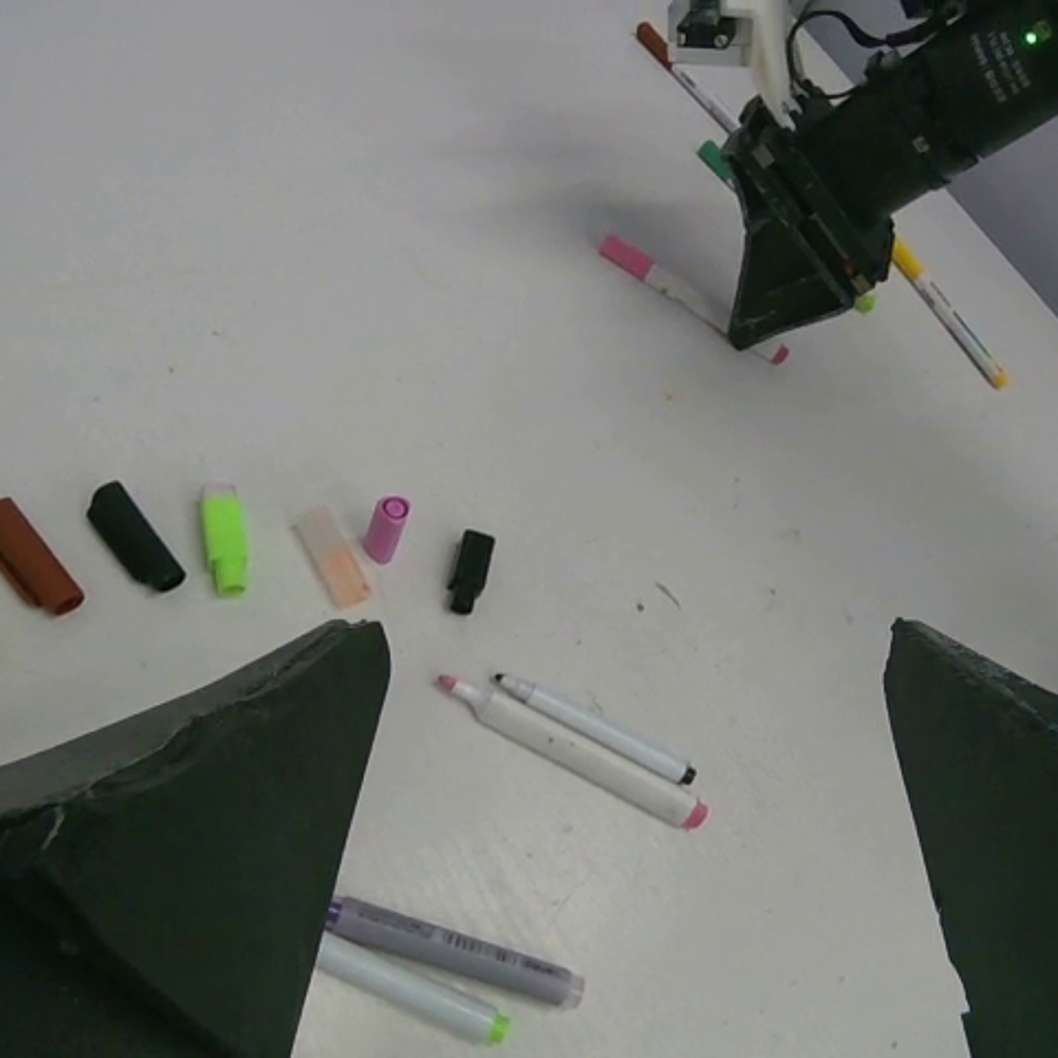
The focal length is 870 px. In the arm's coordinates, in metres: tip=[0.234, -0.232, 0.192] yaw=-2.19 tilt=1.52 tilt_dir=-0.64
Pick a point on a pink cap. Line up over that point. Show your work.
Pink cap: pixel (391, 512)
Going straight down, the gripper lands at: (407, 885)
Error right in the picture: about -0.033 m
Error up in the picture: about 0.117 m
Picture right, in the arm's axes = (cos(yaw), sin(yaw)) = (cos(-2.19), sin(-2.19)) = (-0.580, -0.814)
Picture up, in the arm's axes = (-sin(yaw), cos(yaw)) = (0.814, -0.580)
Move = error right * picture right + error up * picture up = -0.033 * (-0.580, -0.814) + 0.117 * (0.814, -0.580) = (0.114, -0.041) m
Target = tip + move = (0.234, -0.232) + (0.114, -0.041) = (0.348, -0.273) m
Distance to move = sqrt(0.114^2 + (-0.041)^2) = 0.121 m
Lined up before the move (within 0.02 m)? 0.121 >= 0.02, so no
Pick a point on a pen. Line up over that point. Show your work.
Pen: pixel (543, 699)
Going straight down, the gripper lands at: (407, 885)
Error right in the picture: about 0.038 m
Error up in the picture: about 0.070 m
Picture right, in the arm's axes = (cos(yaw), sin(yaw)) = (cos(-2.19), sin(-2.19)) = (-0.580, -0.814)
Picture up, in the arm's axes = (-sin(yaw), cos(yaw)) = (0.814, -0.580)
Move = error right * picture right + error up * picture up = 0.038 * (-0.580, -0.814) + 0.070 * (0.814, -0.580) = (0.035, -0.072) m
Target = tip + move = (0.234, -0.232) + (0.035, -0.072) = (0.269, -0.304) m
Distance to move = sqrt(0.035^2 + (-0.072)^2) = 0.080 m
Lined up before the move (within 0.02 m)? 0.080 >= 0.02, so no
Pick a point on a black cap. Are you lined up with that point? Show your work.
Black cap: pixel (115, 516)
Going straight down, the gripper lands at: (407, 885)
Error right in the picture: about -0.120 m
Error up in the picture: about 0.101 m
Picture right, in the arm's axes = (cos(yaw), sin(yaw)) = (cos(-2.19), sin(-2.19)) = (-0.580, -0.814)
Picture up, in the arm's axes = (-sin(yaw), cos(yaw)) = (0.814, -0.580)
Move = error right * picture right + error up * picture up = -0.120 * (-0.580, -0.814) + 0.101 * (0.814, -0.580) = (0.152, 0.039) m
Target = tip + move = (0.234, -0.232) + (0.152, 0.039) = (0.386, -0.193) m
Distance to move = sqrt(0.152^2 + 0.039^2) = 0.157 m
Lined up (within 0.02 m)? 0.157 >= 0.02, so no
